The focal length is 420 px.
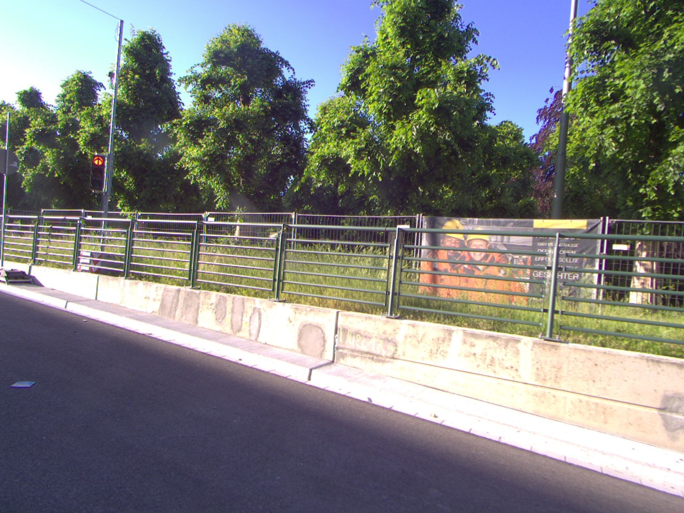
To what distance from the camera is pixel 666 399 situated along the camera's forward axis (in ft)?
13.7

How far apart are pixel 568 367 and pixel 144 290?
7.32 metres

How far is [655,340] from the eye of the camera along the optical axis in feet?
17.7

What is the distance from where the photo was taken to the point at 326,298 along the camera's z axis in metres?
6.33

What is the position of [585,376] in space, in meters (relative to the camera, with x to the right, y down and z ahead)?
(2.63, 1.26, 4.53)

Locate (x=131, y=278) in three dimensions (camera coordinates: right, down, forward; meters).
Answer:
(-4.78, 0.49, 9.58)

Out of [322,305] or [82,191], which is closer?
[322,305]

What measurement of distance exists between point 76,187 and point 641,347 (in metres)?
26.7

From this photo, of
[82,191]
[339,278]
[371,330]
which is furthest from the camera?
[82,191]

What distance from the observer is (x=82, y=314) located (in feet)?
26.6

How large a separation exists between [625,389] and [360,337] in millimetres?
3085

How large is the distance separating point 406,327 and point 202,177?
40.5 feet

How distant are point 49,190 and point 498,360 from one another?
26.3 m

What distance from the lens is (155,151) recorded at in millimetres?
21207

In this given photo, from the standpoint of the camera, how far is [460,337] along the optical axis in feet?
17.0

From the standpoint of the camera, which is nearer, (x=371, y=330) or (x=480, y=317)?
(x=480, y=317)

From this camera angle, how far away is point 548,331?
5622 millimetres

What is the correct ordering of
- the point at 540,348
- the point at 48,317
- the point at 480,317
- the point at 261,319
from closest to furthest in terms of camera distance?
1. the point at 540,348
2. the point at 480,317
3. the point at 261,319
4. the point at 48,317

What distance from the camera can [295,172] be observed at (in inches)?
659

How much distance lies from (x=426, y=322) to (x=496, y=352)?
1021 mm

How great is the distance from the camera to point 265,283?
313 inches

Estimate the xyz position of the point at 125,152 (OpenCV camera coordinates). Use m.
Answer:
(-9.61, -4.42, 18.84)
